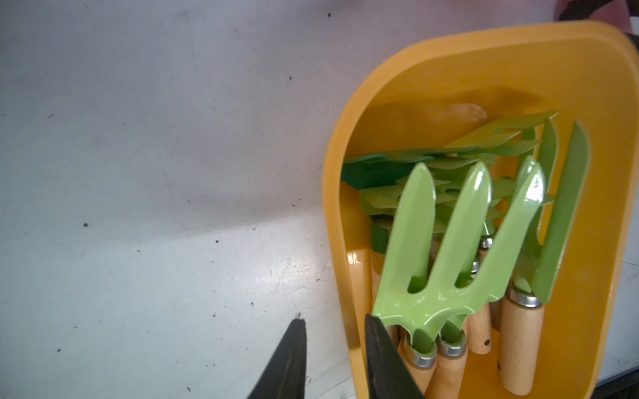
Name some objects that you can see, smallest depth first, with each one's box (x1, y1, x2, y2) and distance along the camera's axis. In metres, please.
1. green garden fork: [373, 156, 545, 394]; 0.119 m
2. green garden trowel: [498, 124, 590, 395]; 0.139 m

